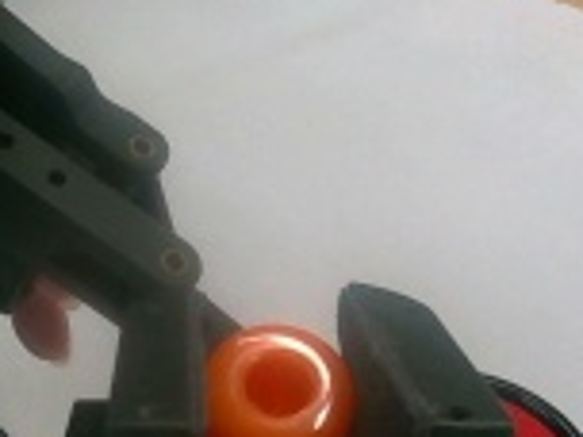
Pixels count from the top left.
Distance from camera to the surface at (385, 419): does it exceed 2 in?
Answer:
Yes.
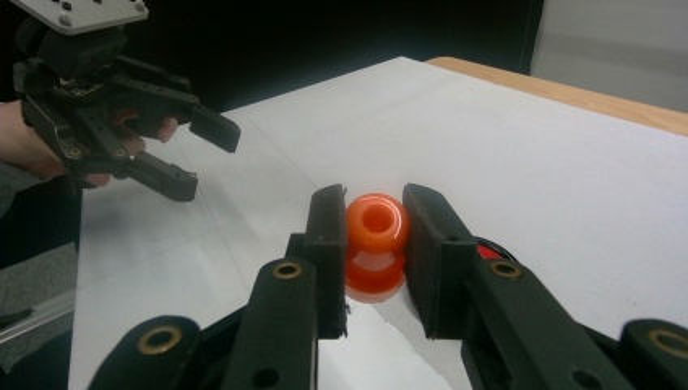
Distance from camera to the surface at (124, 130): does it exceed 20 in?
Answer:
No.
